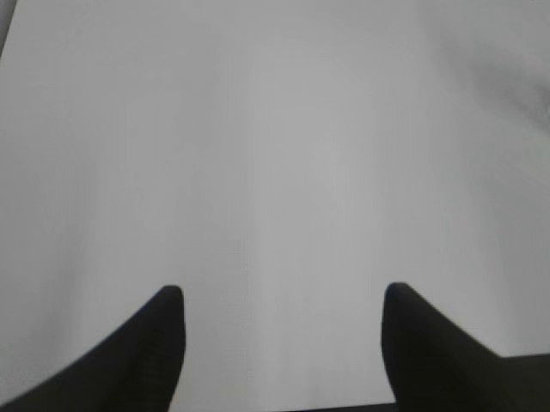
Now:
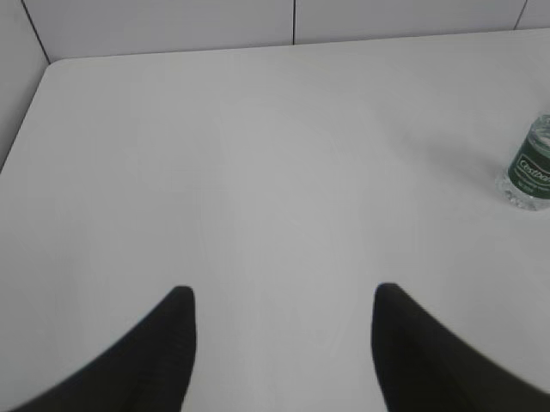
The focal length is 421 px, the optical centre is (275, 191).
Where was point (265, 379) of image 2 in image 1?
[278, 316]
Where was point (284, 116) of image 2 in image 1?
[311, 14]
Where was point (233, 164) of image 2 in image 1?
[250, 74]
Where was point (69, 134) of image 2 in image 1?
[64, 27]
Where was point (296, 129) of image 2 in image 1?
[325, 32]
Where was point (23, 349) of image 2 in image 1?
[33, 273]
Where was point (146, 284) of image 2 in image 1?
[156, 210]
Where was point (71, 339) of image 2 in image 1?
[82, 264]
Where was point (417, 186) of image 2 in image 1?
[457, 112]
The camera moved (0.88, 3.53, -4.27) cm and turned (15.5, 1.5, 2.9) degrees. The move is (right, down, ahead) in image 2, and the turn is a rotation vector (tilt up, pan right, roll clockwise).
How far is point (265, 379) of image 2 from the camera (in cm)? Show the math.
In image 1: (278, 316)
Lens distortion: small
Corrected for the turn = (278, 316) rotated by (-15.5, -1.5, -2.9) degrees = (277, 454)
Disparity in y = 454 - 379 = 75 px
Pixels from centre = 454 - 191 = 263 px
Depth = (focal length * move down - pixels from centre * move ahead) / disparity = (421 * 3.53 - 263 * (-4.27)) / 75 = (1486.13 - (-1123.01)) / 75 = 2609.14 / 75 = 34.8 cm
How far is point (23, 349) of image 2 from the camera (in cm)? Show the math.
In image 1: (33, 273)
Lens distortion: small
Corrected for the turn = (33, 273) rotated by (-15.5, -1.5, -2.9) degrees = (0, 418)
Disparity in y = 418 - 349 = 69 px
Pixels from centre = 418 - 191 = 227 px
Depth = (focal length * move down - pixels from centre * move ahead) / disparity = (421 * 3.53 - 227 * (-4.27)) / 69 = (1486.13 - (-969.29)) / 69 = 2455.42 / 69 = 35.6 cm
